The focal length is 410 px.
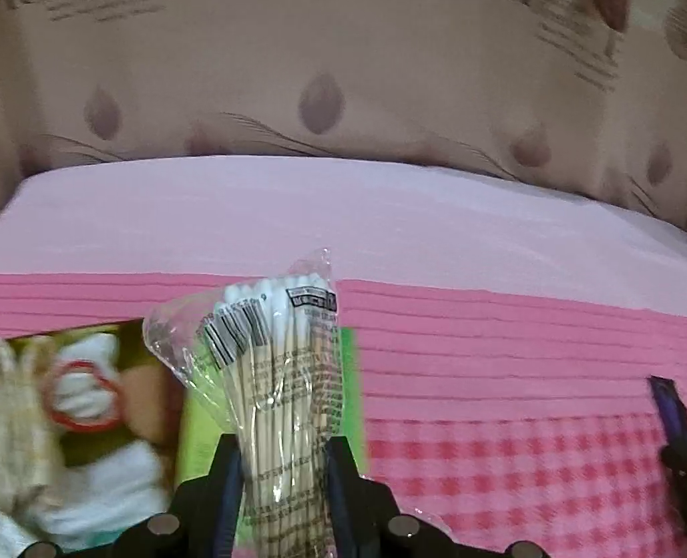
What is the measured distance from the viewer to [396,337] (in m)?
0.33

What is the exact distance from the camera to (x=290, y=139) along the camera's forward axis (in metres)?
0.50

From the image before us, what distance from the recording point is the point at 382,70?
441mm

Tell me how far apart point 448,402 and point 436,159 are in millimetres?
340

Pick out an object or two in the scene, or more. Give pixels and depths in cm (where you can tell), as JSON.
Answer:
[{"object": "green tissue box", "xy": [350, 384]}, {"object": "pink checked counter", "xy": [490, 444], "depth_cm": 27.1}]

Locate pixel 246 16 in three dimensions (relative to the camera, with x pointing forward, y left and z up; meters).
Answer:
(0.386, 0.094, 0.301)

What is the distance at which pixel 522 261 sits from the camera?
41.9 centimetres

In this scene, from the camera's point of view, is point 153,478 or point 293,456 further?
point 153,478

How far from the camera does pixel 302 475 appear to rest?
10.5 centimetres

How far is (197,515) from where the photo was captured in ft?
0.24

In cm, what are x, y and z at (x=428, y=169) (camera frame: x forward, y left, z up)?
(52.2, -11.5, 14.5)

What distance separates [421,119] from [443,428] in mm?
370

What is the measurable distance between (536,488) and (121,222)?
469 millimetres

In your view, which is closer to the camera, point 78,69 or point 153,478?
point 153,478

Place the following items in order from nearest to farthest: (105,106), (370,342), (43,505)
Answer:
(43,505)
(370,342)
(105,106)

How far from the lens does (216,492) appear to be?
0.08 meters

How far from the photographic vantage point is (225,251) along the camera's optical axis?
15.03 inches

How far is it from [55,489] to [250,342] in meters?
0.15
